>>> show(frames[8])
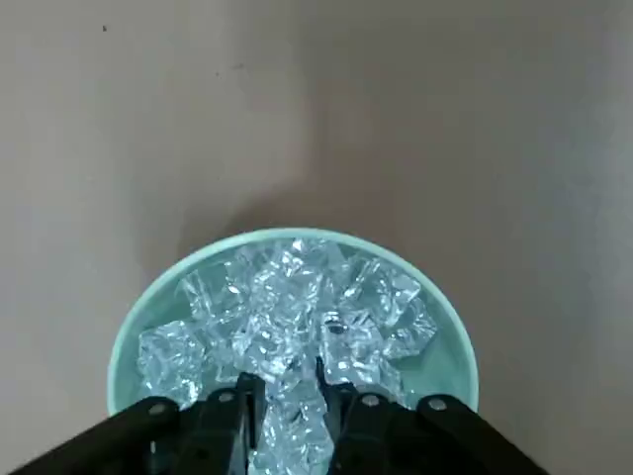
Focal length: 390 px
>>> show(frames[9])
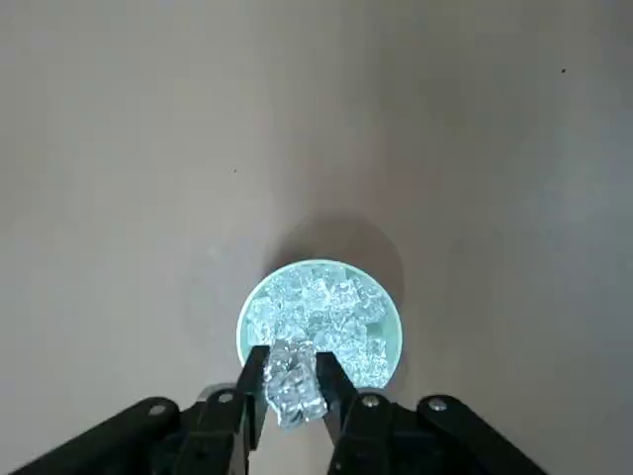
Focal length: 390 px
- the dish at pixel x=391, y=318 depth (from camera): 31.4 cm.
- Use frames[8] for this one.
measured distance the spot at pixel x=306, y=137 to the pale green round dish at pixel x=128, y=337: 10.7 cm.
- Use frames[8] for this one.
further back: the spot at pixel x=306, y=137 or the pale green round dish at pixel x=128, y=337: The spot at pixel x=306, y=137.
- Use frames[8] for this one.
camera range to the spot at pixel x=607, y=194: 17.9 cm.
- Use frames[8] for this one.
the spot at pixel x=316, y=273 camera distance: 15.4 cm.
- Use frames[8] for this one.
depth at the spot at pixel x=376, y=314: 15.6 cm.
